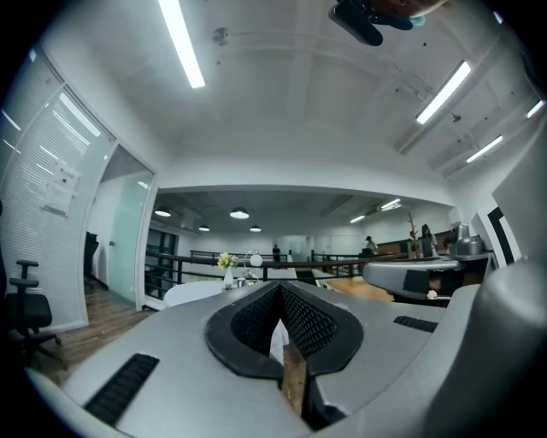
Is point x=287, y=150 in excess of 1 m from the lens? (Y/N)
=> Y.
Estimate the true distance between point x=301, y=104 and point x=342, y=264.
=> 2.61 m.
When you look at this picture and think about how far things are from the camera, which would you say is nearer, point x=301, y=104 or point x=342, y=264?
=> Point x=342, y=264.
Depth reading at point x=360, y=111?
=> 1.75 m.
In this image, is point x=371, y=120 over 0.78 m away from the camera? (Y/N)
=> Y.
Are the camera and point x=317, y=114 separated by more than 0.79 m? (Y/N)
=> Y.
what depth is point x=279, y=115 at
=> 2.01 m.
